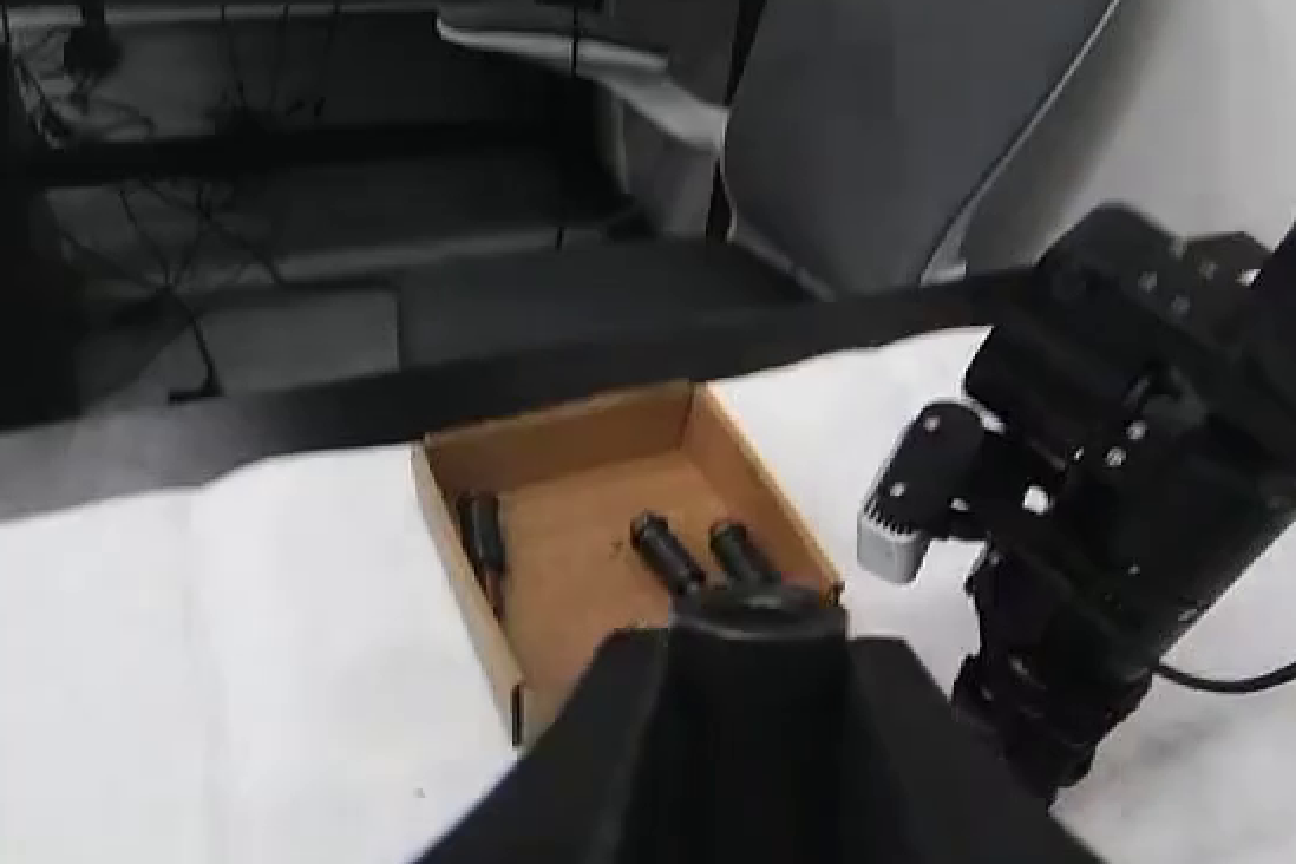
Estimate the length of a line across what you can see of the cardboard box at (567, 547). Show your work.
Physical size ≈ 16.1 cm
Edge pixels: (458, 598), (758, 458)
Apparent size = sqrt((758 - 458)^2 + (598 - 458)^2) = 331 px
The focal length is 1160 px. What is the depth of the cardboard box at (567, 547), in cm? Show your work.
Depth = focal length * physical size / apparent size = 1160 * 16.1 / 331 = 56.4 cm
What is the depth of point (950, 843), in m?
0.08
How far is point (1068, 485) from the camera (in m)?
0.38
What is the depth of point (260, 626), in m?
0.51
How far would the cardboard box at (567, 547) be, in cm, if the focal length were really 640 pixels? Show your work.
Depth = focal length * physical size / apparent size = 640 * 16.1 / 331 = 31.1 cm
